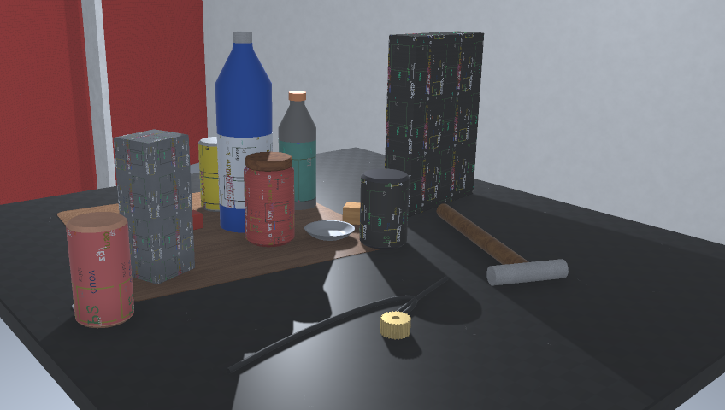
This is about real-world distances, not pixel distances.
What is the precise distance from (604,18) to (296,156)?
10.536 feet

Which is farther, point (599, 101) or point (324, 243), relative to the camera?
point (599, 101)

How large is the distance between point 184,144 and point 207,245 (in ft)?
0.67

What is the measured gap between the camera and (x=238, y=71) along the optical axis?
108.8cm

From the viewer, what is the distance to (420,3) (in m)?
4.45

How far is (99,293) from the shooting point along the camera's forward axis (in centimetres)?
80.8

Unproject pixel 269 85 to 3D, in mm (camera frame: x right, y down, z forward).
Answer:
(-144, -185, 1115)

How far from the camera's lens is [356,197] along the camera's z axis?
1.36m

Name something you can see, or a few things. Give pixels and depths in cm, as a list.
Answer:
- bottle (300, 149): 124.3 cm
- jar (268, 199): 106.2 cm

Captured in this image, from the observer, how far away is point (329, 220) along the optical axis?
117.1cm

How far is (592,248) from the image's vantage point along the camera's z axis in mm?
1117

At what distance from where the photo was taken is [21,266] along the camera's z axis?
995 millimetres

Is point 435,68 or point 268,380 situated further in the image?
point 435,68

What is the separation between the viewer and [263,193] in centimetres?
105.9

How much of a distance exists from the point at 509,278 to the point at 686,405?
1776mm

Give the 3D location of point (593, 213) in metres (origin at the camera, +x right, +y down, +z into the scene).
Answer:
(0.419, 0.015, 1.300)

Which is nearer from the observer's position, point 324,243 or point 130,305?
point 130,305

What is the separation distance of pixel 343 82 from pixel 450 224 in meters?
3.77
